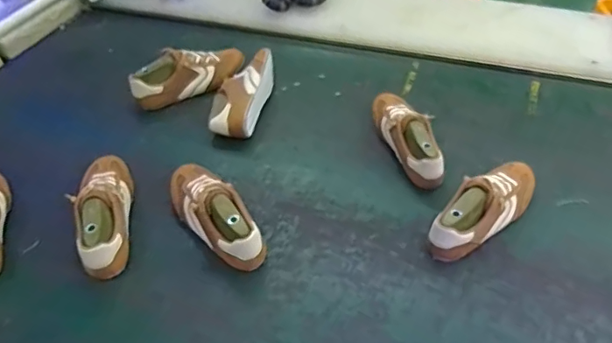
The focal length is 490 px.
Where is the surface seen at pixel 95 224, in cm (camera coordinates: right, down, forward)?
(-30.1, 7.8, 75.4)

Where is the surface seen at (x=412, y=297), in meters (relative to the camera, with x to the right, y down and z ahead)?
(0.157, 0.184, 0.696)

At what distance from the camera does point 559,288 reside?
68.8 cm

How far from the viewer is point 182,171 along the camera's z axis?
0.866m

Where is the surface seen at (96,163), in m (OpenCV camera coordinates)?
(-0.357, -0.013, 0.902)

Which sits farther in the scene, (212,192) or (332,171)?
(332,171)

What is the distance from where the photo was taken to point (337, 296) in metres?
0.709

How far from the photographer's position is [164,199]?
0.886 meters

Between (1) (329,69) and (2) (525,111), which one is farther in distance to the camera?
(1) (329,69)

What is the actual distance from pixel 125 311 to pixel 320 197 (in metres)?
0.344

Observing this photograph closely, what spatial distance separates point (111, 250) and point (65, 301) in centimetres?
10.2

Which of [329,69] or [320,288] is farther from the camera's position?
[329,69]

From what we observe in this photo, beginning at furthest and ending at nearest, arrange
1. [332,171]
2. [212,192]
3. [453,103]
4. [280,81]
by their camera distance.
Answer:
[280,81] > [453,103] > [332,171] > [212,192]

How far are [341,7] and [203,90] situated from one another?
40.1cm

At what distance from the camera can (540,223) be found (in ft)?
2.516

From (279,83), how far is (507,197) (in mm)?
557

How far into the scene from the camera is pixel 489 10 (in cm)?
108.6

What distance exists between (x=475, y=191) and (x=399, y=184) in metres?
0.159

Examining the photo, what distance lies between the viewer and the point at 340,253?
0.763m

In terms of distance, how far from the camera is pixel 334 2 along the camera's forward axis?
4.005 ft

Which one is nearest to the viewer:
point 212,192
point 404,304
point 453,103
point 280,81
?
point 404,304

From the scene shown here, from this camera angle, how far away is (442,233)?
69.8 centimetres

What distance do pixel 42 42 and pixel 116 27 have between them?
17.5 cm
